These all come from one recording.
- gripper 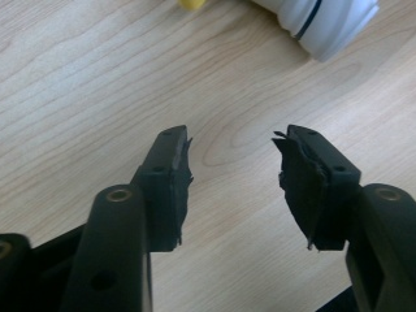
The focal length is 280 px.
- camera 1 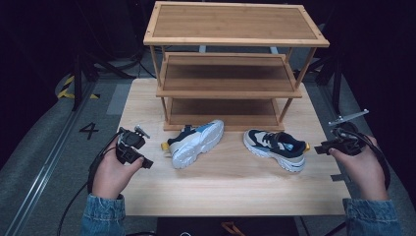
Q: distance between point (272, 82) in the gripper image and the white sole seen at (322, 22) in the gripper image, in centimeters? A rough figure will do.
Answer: 5 centimetres
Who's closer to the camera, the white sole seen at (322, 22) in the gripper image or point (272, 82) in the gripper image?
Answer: the white sole seen at (322, 22) in the gripper image
